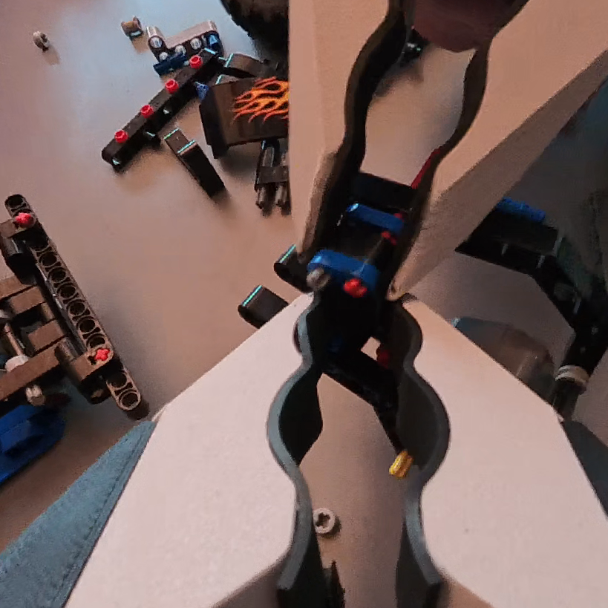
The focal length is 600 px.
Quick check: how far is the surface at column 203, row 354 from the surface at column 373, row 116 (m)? 0.12 meters.
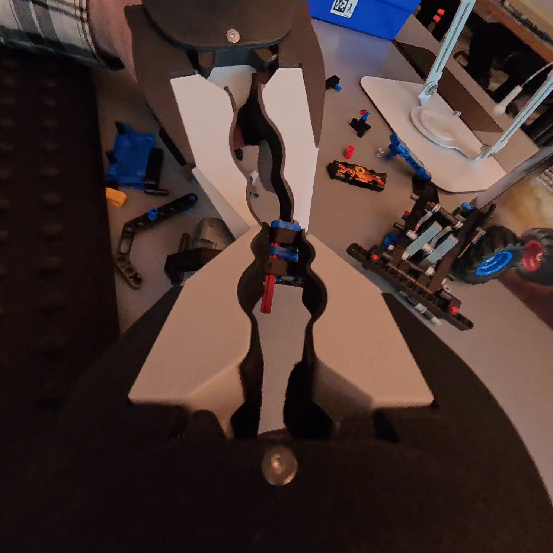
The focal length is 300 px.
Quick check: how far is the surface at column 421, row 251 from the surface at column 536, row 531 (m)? 0.22 meters.
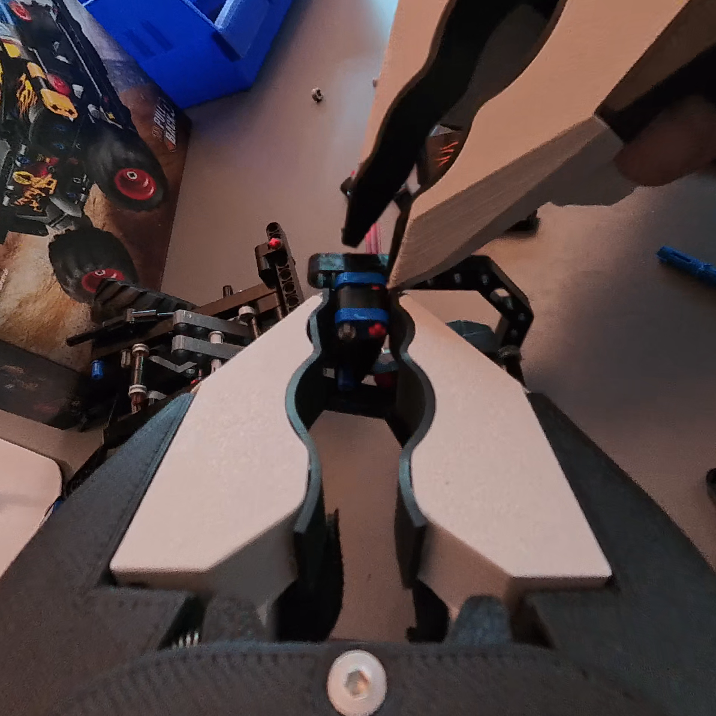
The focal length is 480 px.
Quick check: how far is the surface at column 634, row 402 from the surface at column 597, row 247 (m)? 0.06 meters.
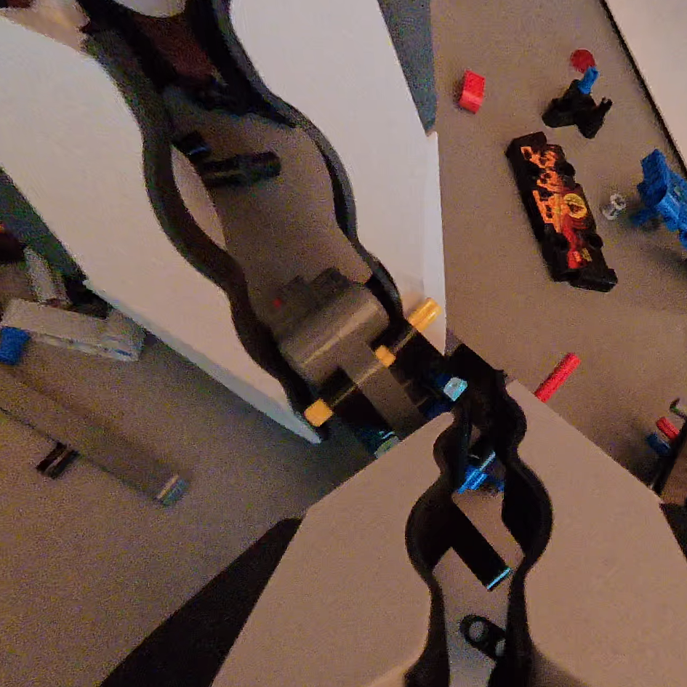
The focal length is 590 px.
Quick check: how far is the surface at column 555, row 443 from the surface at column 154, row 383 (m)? 0.12 meters.
